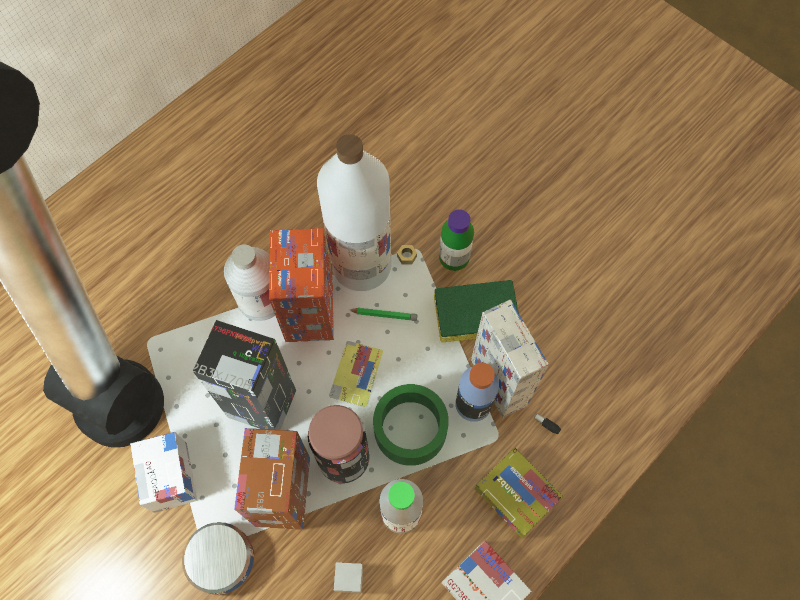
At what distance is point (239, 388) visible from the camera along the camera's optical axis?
0.93 m

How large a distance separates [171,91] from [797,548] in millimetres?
1513

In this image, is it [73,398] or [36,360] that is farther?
[36,360]

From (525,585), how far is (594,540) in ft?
2.49

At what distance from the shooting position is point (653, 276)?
1206 mm

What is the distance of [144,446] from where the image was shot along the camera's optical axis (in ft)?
3.42

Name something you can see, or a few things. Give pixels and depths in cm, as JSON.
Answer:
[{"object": "bottle", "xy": [476, 392], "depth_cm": 102.2}]

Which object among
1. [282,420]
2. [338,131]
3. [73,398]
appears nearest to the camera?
[73,398]

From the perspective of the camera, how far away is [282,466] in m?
0.95

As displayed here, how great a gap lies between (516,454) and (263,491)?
0.34 meters

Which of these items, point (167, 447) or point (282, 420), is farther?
point (282, 420)

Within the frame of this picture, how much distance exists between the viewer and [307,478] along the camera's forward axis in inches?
42.67

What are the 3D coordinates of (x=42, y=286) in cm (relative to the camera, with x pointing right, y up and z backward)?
(-34.1, 1.3, -78.7)

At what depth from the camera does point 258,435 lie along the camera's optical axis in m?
0.96

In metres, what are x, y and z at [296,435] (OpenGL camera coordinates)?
(-0.121, -0.158, -0.962)

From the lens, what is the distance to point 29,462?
3.613 ft

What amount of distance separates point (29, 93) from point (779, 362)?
1712mm

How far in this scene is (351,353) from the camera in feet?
3.80
